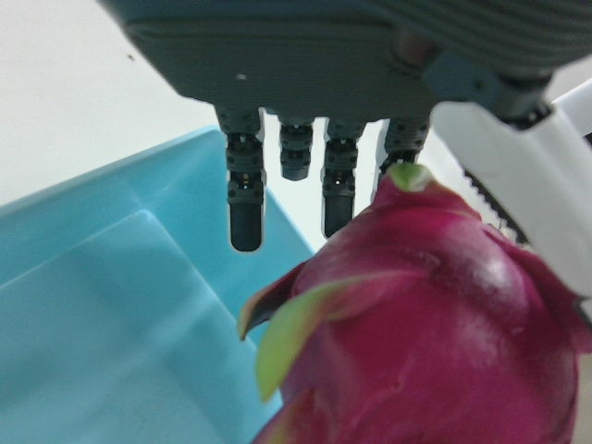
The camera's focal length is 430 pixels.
Let me know the depth of the spot at <359, 336>.
A: 9 cm B: 5 cm
-> A: 9 cm
farther from camera: the spot at <99, 27> than the spot at <358, 27>?
A: Yes B: No
-> A: Yes
Is the dragon fruit at <435, 324> further away from the camera than the spot at <189, 284>?
A: Yes B: No
-> B: No
The spot at <376, 236> or the spot at <426, 385>: which one is farther away from the camera?
A: the spot at <426, 385> B: the spot at <376, 236>
-> B: the spot at <376, 236>
Would you say the spot at <400, 264> lies more than 6 cm from where the camera is?
A: Yes B: No
-> A: Yes
What is the Euclidean distance between the dragon fruit at <435, 324> and the spot at <99, 27>?
A: 74 cm B: 43 cm
-> B: 43 cm
